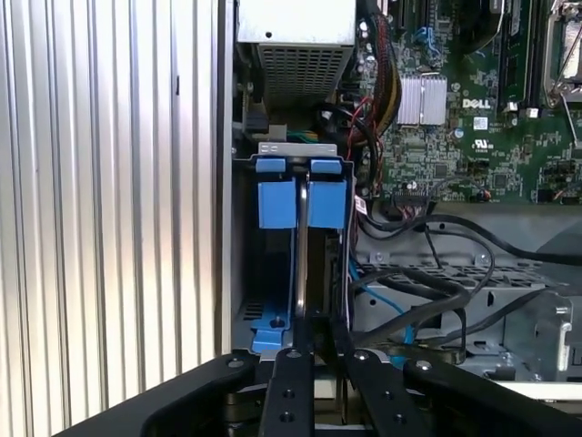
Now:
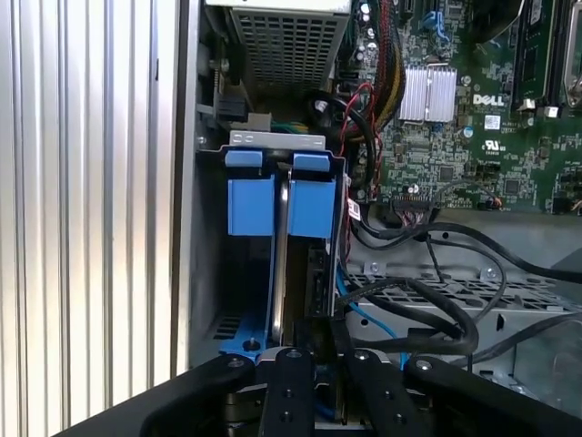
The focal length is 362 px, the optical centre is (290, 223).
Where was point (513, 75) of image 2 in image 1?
[497, 80]
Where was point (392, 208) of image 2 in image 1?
[393, 202]
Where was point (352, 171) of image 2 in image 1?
[357, 171]
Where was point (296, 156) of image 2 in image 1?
[313, 161]
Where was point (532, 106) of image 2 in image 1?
[515, 108]
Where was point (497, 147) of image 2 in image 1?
[486, 146]
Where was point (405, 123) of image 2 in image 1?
[402, 127]
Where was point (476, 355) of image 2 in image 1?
[470, 327]
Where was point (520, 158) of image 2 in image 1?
[507, 155]
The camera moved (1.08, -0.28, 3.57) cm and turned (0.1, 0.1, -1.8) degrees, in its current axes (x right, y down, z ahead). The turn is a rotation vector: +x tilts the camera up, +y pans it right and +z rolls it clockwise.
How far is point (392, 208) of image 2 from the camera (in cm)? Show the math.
Same point in image 1: (393, 202)
Lens distortion: small
With the camera's turn undone = (393, 202) rotated by (-0.1, -0.1, 1.8) degrees = (393, 206)
Shift in y = 206 - 208 = -2 px, too small to triangulate
Estimated depth ≈ 30.6 cm
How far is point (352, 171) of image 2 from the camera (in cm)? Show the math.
Same point in image 1: (357, 171)
Lens distortion: small
With the camera's turn undone = (357, 171) rotated by (-0.1, -0.1, 1.8) degrees = (358, 174)
Shift in x = 358 - 352 = 6 px, too small to triangulate
Estimated depth ≈ 27.7 cm
